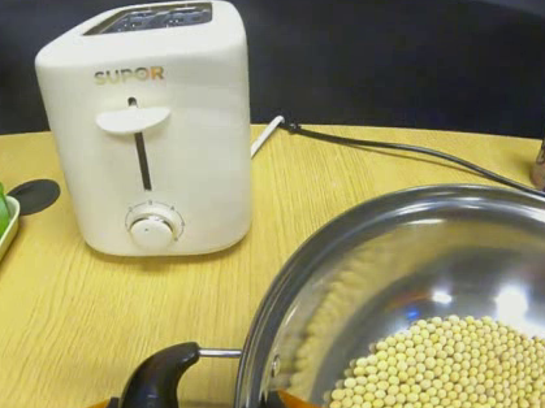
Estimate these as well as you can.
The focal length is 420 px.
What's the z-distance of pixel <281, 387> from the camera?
6 in.

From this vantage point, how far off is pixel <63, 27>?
17 in.

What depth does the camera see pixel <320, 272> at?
7 in.

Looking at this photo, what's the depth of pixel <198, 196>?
10 in.

